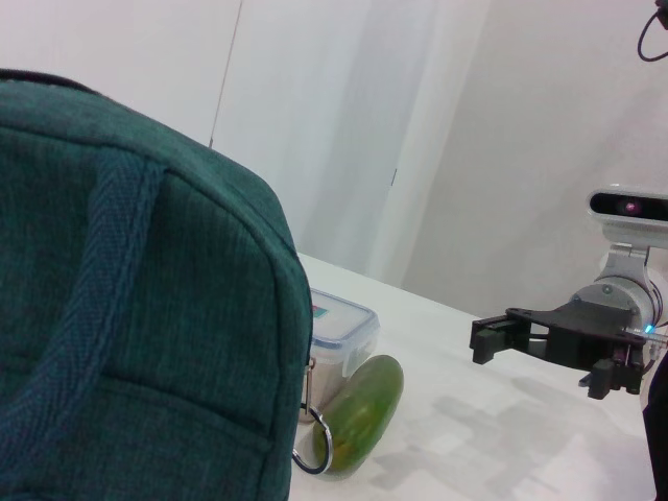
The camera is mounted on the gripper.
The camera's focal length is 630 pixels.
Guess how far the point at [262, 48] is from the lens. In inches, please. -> 32 inches
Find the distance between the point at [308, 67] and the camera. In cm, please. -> 94 centimeters
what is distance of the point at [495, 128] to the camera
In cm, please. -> 162 centimeters
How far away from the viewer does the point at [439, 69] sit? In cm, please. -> 143 centimeters
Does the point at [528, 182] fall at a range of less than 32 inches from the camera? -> no
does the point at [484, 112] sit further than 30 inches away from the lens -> yes
